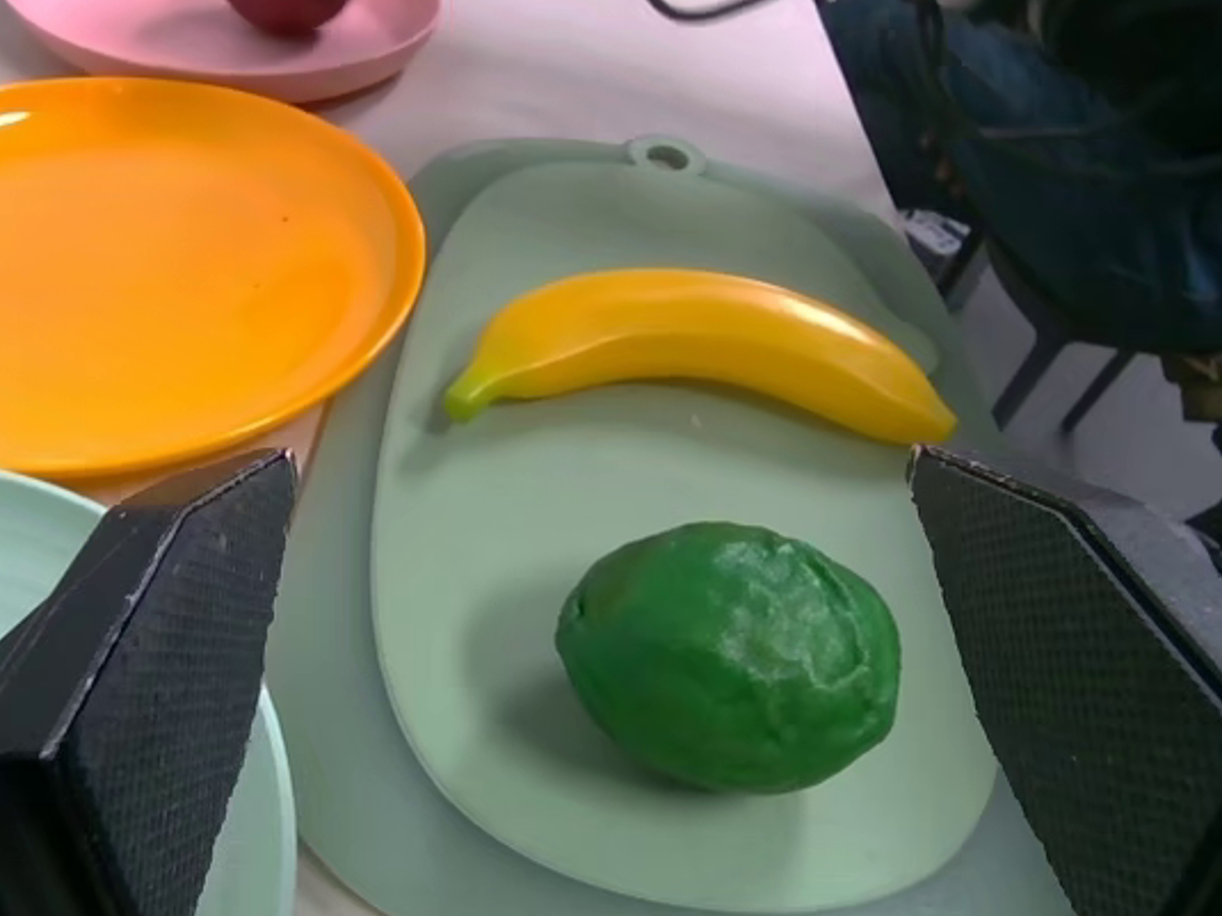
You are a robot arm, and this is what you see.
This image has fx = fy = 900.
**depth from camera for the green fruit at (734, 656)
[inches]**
6.6 in

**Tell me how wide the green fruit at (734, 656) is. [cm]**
6.6 cm

